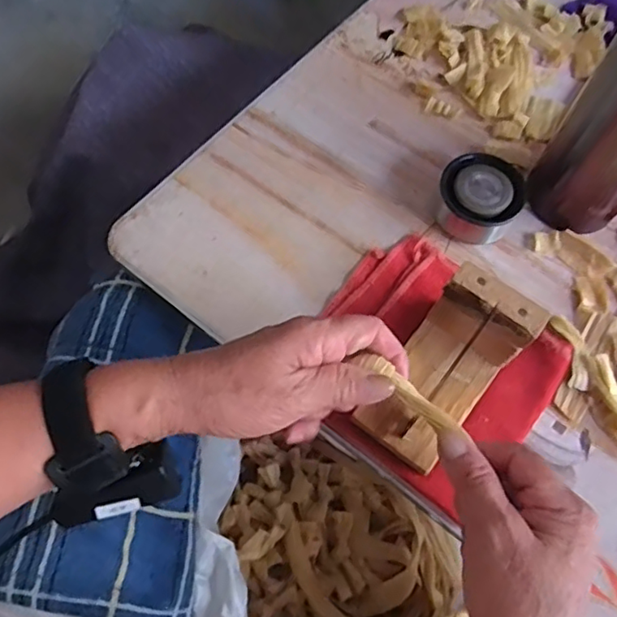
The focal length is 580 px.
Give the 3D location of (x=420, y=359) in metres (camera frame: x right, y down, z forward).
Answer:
(0.077, 0.035, 0.396)

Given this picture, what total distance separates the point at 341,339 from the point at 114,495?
158 millimetres

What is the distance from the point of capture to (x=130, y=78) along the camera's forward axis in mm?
763

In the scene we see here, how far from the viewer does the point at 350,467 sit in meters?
0.701

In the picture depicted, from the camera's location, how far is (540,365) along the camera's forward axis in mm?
405

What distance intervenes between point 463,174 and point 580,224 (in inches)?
4.15

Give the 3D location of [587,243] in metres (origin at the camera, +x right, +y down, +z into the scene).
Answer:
(0.219, -0.051, 0.454)

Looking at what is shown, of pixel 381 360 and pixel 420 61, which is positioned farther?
pixel 420 61

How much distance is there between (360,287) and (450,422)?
0.148 metres

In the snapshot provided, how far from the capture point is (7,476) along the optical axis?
0.279 m

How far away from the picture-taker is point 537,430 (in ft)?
1.301

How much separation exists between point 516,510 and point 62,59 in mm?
1216

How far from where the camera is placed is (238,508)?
63.1 centimetres

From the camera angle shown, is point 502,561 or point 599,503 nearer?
point 502,561

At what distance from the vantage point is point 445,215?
1.488 ft

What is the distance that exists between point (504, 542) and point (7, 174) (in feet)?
3.511

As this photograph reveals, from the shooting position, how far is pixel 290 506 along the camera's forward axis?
637 mm

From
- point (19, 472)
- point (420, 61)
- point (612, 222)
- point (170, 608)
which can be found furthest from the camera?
point (420, 61)

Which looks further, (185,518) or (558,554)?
(185,518)

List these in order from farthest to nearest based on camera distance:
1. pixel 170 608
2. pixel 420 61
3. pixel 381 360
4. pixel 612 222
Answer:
pixel 420 61 → pixel 612 222 → pixel 170 608 → pixel 381 360

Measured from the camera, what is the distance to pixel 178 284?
431 mm

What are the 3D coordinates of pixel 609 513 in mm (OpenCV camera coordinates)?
(196, 134, 377)

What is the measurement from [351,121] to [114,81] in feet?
1.343
